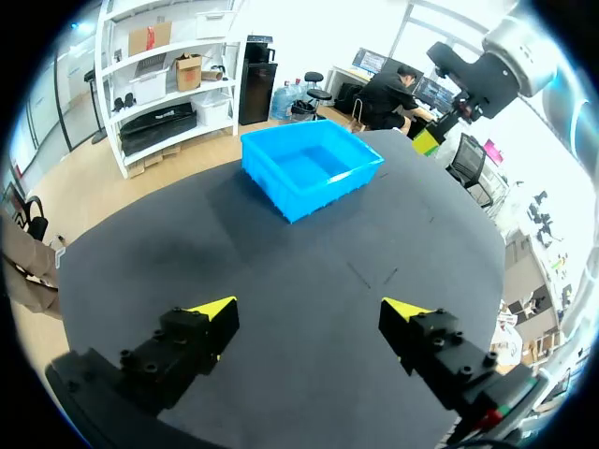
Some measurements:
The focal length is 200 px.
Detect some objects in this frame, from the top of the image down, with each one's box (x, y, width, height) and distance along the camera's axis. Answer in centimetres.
1. black mini fridge: [239, 59, 38, 66], 137.3 cm
2. black stool: [304, 72, 28, 49], 179.1 cm
3. computer monitor: [413, 77, 41, 36], 176.1 cm
4. white plastic box: [190, 91, 41, 35], 126.2 cm
5. white metal shelf: [123, 118, 111, 48], 133.5 cm
6. blue plastic bin: [241, 120, 143, 103], 38.1 cm
7. cardboard box: [143, 152, 20, 15], 118.3 cm

